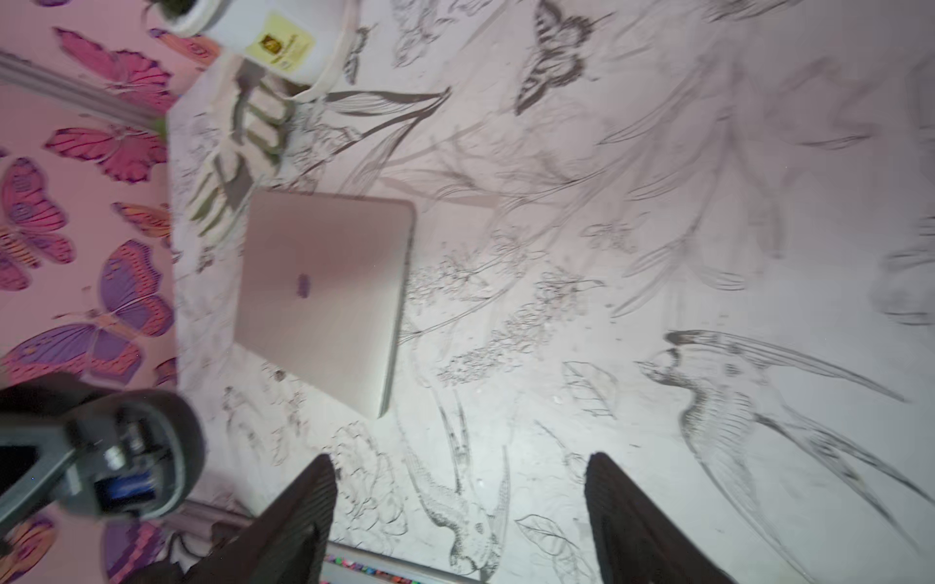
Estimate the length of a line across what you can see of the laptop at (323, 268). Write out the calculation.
Actual size ≈ 21.5 cm
Opposite edges: (307, 383), (334, 196)
Size in pixels = √((334 − 307)² + (383 − 196)²) = 189 px
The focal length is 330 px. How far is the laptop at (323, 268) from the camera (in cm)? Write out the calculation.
Distance = focal length × actual size / size in pixels = 330 × 21.5 / 189 = 37.5 cm
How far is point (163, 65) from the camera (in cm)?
60.8
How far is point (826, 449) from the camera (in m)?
0.187
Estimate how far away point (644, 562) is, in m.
0.068
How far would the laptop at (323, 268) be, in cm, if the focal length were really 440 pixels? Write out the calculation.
Distance = focal length × actual size / size in pixels = 440 × 21.5 / 189 = 50.1 cm
